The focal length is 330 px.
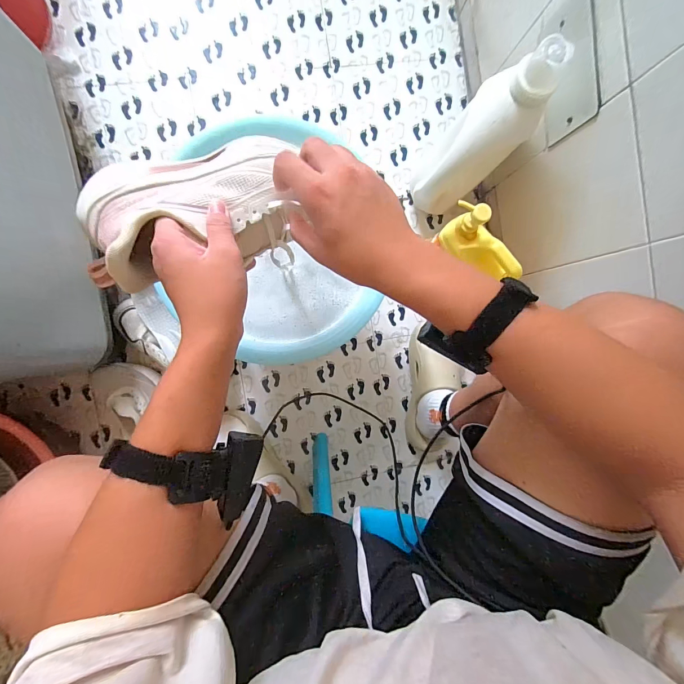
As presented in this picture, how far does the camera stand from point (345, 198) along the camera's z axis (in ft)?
0.828

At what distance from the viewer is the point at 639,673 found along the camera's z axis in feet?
0.691

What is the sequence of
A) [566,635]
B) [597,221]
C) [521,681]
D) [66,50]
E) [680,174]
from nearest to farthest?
[521,681]
[566,635]
[680,174]
[597,221]
[66,50]

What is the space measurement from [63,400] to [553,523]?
0.857m

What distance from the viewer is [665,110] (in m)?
0.378

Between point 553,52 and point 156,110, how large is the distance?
0.698 meters

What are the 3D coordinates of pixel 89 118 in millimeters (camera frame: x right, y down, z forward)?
(-501, -443, 661)

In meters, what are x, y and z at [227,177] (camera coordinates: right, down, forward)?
(-0.106, -0.152, 0.308)

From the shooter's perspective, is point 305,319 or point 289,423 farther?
point 289,423

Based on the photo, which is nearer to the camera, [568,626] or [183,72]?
[568,626]

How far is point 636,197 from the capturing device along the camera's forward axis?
1.419 feet

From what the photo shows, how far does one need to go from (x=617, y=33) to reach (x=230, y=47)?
666mm

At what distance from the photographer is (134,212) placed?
270 millimetres

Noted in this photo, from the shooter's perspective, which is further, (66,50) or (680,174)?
(66,50)

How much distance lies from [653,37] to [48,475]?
758 mm

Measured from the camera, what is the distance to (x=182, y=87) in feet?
2.221

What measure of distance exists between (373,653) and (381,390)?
1.666ft

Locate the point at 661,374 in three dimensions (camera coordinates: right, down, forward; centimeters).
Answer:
(22.1, 2.3, 23.1)

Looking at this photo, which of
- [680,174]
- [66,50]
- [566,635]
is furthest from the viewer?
[66,50]

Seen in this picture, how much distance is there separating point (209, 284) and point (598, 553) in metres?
0.405

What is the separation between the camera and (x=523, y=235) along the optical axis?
26.24 inches

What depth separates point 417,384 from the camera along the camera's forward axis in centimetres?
71.7

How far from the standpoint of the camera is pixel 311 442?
741mm
